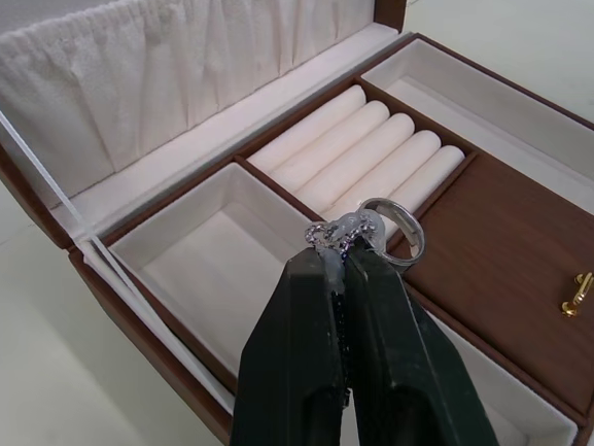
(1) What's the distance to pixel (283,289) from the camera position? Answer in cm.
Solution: 7.5
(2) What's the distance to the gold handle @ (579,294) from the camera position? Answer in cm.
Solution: 14.3
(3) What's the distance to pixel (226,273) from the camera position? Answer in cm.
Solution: 16.1
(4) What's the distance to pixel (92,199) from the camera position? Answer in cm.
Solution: 15.4
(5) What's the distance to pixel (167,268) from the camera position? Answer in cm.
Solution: 16.0
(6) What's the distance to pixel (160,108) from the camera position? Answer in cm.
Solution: 16.9
